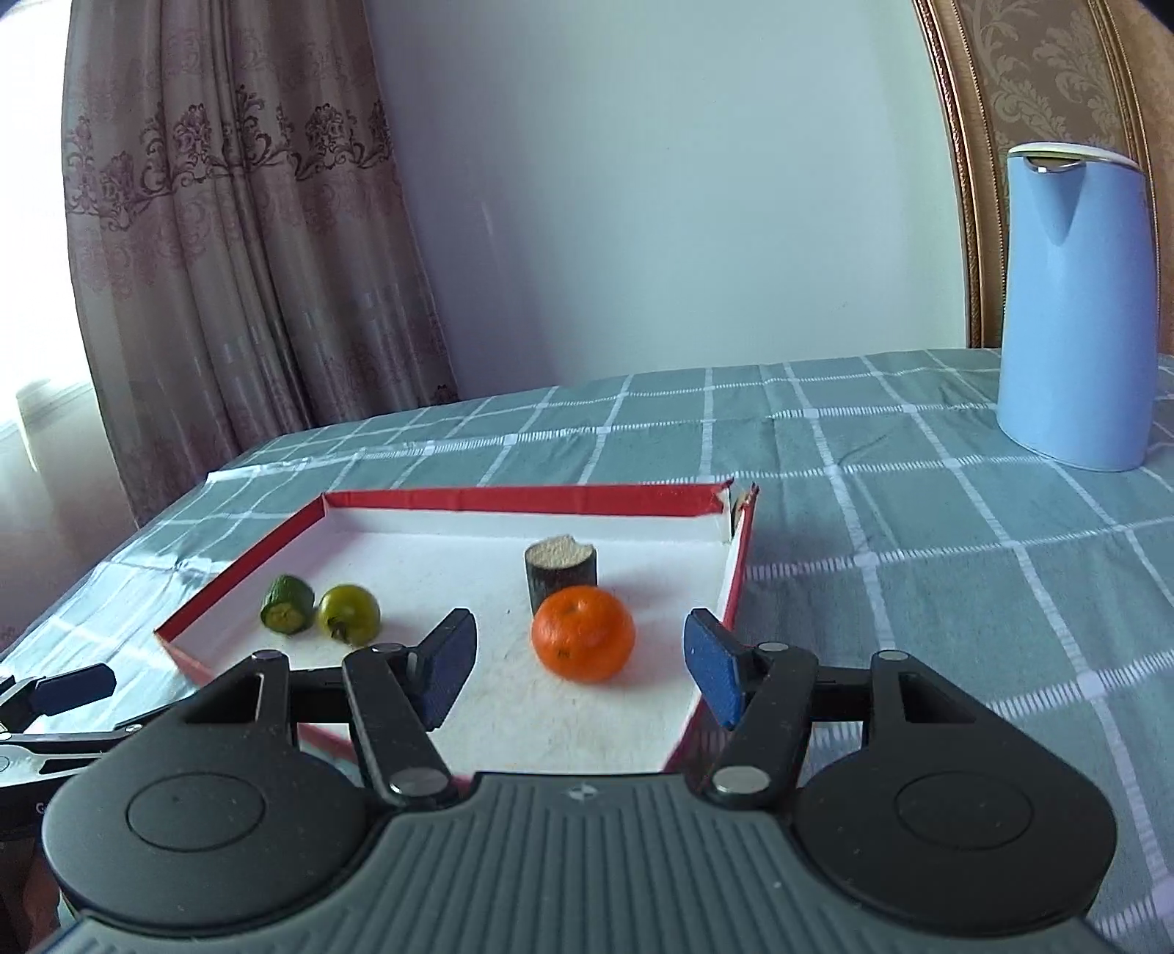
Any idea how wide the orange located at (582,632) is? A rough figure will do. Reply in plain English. Side to side, the width of the orange located at (582,632) is about 45 millimetres.
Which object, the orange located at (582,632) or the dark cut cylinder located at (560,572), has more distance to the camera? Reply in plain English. In this photo, of the orange located at (582,632) and the dark cut cylinder located at (560,572), the more distant one is the dark cut cylinder.
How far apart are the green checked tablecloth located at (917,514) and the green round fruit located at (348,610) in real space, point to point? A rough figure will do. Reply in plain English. A straight line from the green checked tablecloth located at (917,514) to the green round fruit located at (348,610) would be 324 millimetres long.
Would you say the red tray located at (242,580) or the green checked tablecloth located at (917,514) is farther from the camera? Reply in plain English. Of the red tray located at (242,580) and the green checked tablecloth located at (917,514), the one farther from the camera is the red tray.
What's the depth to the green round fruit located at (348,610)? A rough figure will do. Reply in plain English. The z-distance from the camera to the green round fruit located at (348,610) is 267 millimetres.
